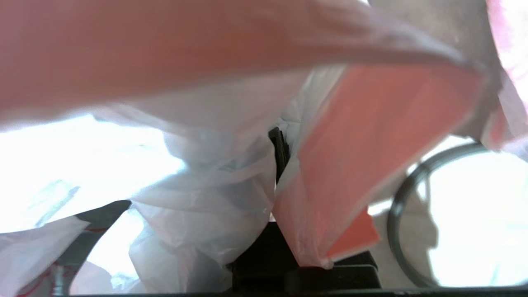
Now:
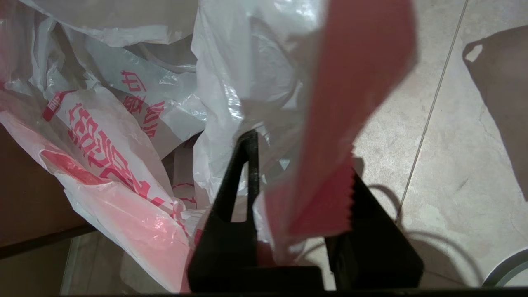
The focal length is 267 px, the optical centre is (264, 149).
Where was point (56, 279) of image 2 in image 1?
out of view
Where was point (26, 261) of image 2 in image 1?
out of view
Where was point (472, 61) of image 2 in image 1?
out of view
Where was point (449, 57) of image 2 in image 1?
out of view
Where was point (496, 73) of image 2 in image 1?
out of view
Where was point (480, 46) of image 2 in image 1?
out of view
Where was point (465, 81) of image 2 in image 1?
out of view
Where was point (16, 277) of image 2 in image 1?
out of view
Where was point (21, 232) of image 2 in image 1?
out of view
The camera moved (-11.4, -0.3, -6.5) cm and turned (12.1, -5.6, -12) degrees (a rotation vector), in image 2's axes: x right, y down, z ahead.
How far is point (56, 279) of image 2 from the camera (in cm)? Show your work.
Match in image 1: out of view, so can't triangulate
Depth ≈ 64.9 cm
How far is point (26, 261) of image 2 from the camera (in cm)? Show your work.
Match in image 1: out of view, so can't triangulate
Depth ≈ 57.3 cm
